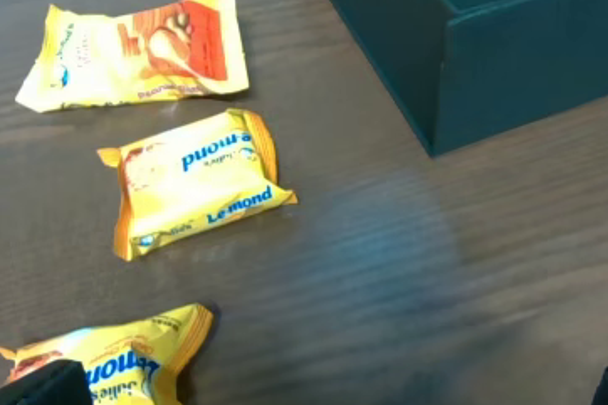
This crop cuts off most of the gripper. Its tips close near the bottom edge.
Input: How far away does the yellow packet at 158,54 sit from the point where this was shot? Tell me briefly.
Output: Somewhere near 28 cm.
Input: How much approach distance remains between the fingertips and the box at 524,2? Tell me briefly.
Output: Still 14 cm.
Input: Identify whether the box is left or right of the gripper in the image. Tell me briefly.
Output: The box? right.
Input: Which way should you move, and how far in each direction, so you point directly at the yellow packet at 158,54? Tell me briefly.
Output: Roughly 9 cm left and 2 cm up.
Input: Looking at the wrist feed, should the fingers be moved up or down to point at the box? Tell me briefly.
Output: Up, toward the box.
